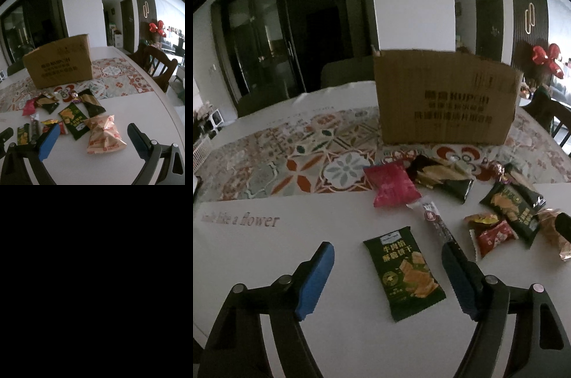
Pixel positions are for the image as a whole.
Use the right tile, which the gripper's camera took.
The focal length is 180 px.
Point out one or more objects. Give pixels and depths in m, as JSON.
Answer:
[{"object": "thin stick snack", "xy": [436, 224], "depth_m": 0.174}, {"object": "cardboard box", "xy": [445, 99], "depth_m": 0.222}, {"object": "patterned runner", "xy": [296, 163], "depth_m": 0.300}, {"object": "dark green cracker packet", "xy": [404, 274], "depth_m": 0.150}, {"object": "pink packet", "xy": [392, 185], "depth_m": 0.208}, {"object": "small red packet", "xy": [495, 237], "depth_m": 0.151}]

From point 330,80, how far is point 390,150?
0.571 metres

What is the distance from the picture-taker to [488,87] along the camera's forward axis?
194 millimetres

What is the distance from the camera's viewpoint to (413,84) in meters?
0.210

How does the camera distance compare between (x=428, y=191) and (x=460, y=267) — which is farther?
(x=428, y=191)

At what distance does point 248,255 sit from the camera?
184mm

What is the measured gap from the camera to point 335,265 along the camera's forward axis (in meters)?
0.172

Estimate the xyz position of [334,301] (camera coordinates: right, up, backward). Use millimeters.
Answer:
(-47, -109, -146)

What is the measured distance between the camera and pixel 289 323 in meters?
0.044

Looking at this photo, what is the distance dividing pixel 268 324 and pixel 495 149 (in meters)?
0.424

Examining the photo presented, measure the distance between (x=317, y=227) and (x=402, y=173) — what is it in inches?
4.88

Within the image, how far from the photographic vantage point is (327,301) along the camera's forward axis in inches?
5.75

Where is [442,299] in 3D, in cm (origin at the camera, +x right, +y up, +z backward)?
(5.6, -10.3, -13.6)

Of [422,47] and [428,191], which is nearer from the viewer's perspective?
[428,191]

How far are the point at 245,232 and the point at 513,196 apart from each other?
39.0 centimetres

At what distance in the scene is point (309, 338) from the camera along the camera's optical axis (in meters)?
0.119

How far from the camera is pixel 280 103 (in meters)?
0.642

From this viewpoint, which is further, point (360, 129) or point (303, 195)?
point (360, 129)
